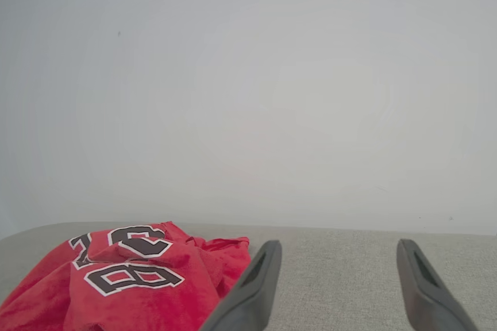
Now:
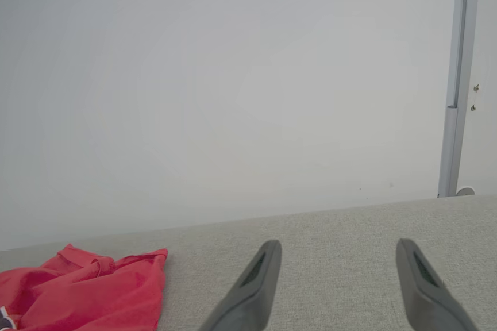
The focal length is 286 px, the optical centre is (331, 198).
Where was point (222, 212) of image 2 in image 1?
[288, 219]
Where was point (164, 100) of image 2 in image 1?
[261, 114]
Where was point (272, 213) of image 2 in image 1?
[331, 227]
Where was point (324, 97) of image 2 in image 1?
[399, 128]
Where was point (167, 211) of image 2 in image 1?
[241, 210]
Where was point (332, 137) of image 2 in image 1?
[401, 165]
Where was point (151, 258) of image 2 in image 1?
[236, 243]
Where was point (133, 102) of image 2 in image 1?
[235, 113]
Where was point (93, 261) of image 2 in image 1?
[190, 239]
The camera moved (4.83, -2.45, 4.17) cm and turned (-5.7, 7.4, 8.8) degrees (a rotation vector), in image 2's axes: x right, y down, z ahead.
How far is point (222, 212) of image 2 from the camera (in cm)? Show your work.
In image 1: (288, 219)
Lens distortion: small
Corrected for the turn = (288, 219) rotated by (5.7, -7.4, -8.8) degrees = (251, 200)
Shift in x = 251 - 222 = 29 px
Pixels from centre = 251 - 331 = -80 px
Depth = (focal length · move right - pixels from centre · move ahead) / shift = (286 · 4.83 - (-80) · 4.17) / 29 = (1381.38 - (-333.6)) / 29 = 1714.98 / 29 = 59.1 cm
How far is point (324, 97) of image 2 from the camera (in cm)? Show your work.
In image 1: (399, 128)
Lens distortion: small
Corrected for the turn = (399, 128) rotated by (5.7, -7.4, -8.8) degrees = (349, 92)
Shift in x = 349 - 324 = 25 px
Pixels from centre = 349 - 331 = 18 px
Depth = (focal length · move right - pixels from centre · move ahead) / shift = (286 · 4.83 - 18 · 4.17) / 25 = (1381.38 - 75.06) / 25 = 1306.32 / 25 = 52.3 cm
